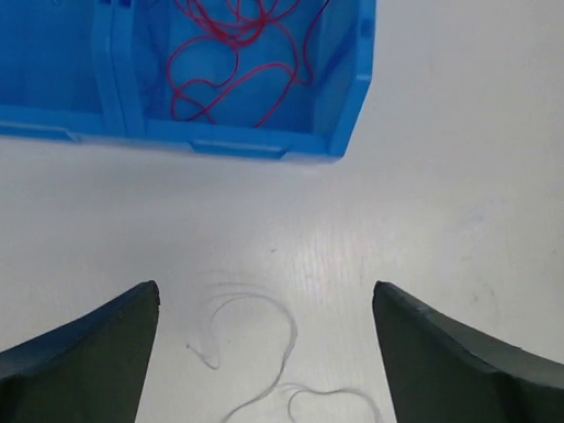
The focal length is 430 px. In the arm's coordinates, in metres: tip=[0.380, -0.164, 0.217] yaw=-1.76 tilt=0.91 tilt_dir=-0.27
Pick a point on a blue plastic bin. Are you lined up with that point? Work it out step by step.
Blue plastic bin: at (41, 54)
Spot straight below the gripper: (240, 266)
Offset right in the image ~ -0.157 m
Offset up in the image ~ 0.167 m
Image right, in the arm's axes = (cos(yaw), sin(yaw)) = (cos(-1.76), sin(-1.76)) = (-0.188, -0.982)
Image up, in the arm's axes = (-sin(yaw), cos(yaw)) = (0.982, -0.188)
Move = offset right * image right + offset up * image up = -0.157 * (-0.188, -0.982) + 0.167 * (0.982, -0.188) = (0.194, 0.123) m
New position = tip + move = (0.380, -0.164) + (0.194, 0.123) = (0.574, -0.041) m
Length of the move = sqrt(0.194**2 + 0.123**2) = 0.230 m
Lined up (within 0.02 m)? 0.230 >= 0.02, so no
